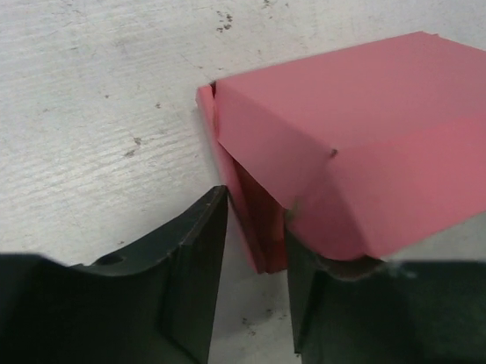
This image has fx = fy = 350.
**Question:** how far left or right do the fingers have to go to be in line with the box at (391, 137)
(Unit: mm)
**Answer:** 39 right

